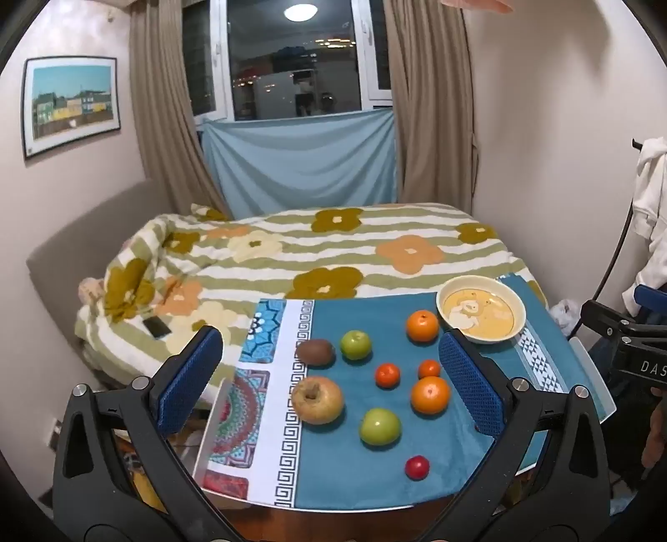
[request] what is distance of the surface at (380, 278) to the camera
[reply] 915 millimetres.
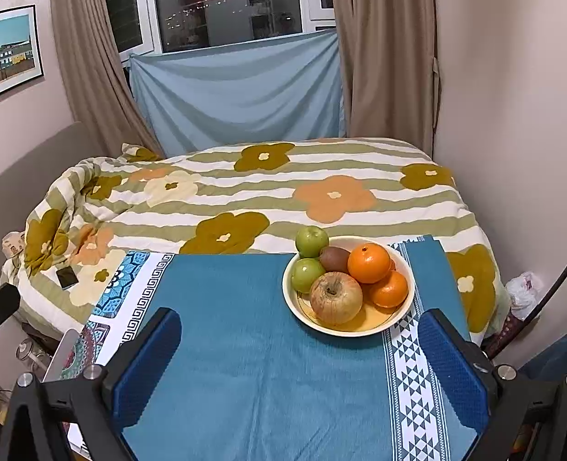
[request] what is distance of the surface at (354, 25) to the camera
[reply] 1085 millimetres.
